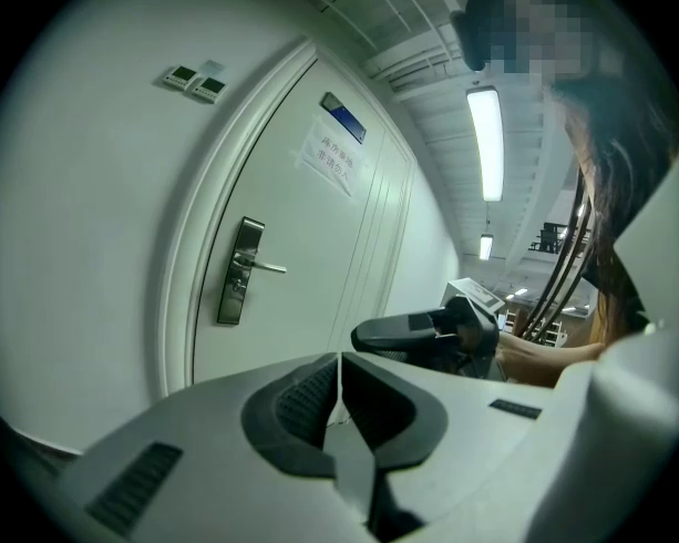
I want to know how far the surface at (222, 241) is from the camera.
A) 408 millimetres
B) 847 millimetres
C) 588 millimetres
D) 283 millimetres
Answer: A
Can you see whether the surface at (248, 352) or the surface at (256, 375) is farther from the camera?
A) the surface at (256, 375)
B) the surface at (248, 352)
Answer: B
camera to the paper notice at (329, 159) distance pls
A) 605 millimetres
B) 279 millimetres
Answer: A
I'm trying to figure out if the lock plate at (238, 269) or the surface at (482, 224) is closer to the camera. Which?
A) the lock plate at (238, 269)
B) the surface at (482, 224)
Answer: A
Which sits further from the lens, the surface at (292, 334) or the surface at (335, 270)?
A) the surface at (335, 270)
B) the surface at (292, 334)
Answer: A
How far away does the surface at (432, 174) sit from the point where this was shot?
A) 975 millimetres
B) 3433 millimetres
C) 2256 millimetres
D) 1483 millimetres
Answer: D
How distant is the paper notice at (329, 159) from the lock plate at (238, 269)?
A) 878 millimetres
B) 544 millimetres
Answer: B
